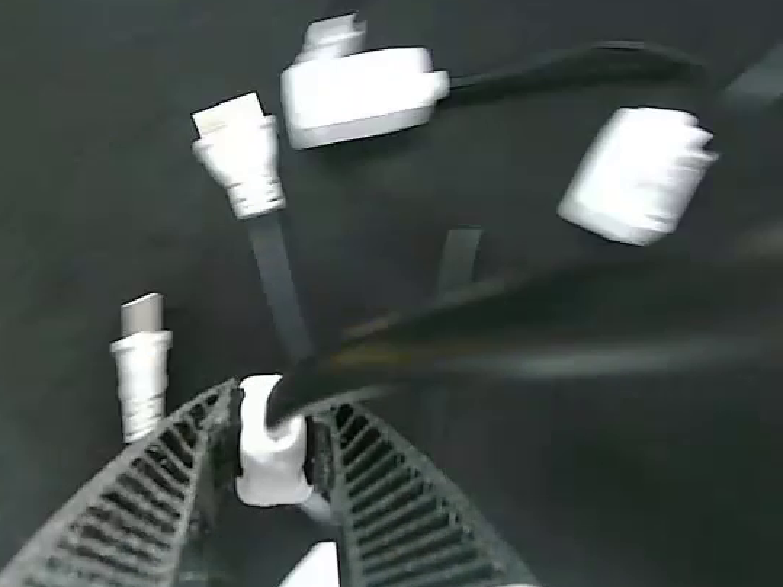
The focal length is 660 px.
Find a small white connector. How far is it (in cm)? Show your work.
Pixel: (236, 146)
Endpoints: (208, 169), (277, 146)
Size in pixels = √((277 - 208)² + (169 - 146)²) = 73 px
Physical size ≈ 3.1 cm
Depth = focal length · physical size / size in pixels = 660 · 3.1 / 73 = 28.0 cm
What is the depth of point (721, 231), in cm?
27.6
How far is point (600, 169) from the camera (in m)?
0.27
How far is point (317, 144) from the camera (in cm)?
28.4
